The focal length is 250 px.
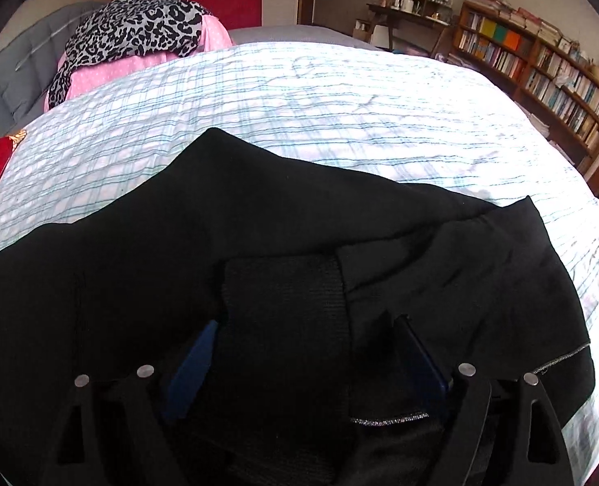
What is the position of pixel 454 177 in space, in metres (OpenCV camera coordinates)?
(0.161, -0.070, 0.219)

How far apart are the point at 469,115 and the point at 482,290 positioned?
0.397 meters

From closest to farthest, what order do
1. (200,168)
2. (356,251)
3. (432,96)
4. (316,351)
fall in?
(316,351) < (356,251) < (200,168) < (432,96)

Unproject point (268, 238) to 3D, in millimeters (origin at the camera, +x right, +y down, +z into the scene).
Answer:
(-18, -2, 142)

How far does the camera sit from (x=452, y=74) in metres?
0.430

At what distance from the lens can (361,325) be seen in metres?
0.113

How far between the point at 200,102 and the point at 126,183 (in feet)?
0.570

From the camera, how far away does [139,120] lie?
268 millimetres

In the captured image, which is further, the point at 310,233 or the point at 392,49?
the point at 392,49

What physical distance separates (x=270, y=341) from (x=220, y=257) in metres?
0.056

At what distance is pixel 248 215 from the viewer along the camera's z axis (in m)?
0.146

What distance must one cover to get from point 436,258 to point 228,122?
0.255 meters

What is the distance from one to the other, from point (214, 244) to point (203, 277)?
2.1 centimetres

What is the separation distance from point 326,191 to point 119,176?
0.207 metres

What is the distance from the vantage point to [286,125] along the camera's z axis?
10.02 inches

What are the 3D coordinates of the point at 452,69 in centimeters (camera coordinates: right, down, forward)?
(40.4, -47.2, 45.7)

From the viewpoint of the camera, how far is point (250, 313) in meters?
0.114

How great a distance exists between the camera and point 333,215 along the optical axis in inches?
5.87

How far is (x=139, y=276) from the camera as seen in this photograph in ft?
0.408

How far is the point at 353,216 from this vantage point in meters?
0.151

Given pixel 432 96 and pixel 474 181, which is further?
pixel 432 96

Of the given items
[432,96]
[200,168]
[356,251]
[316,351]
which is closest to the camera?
[316,351]

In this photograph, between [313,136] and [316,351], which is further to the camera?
[313,136]
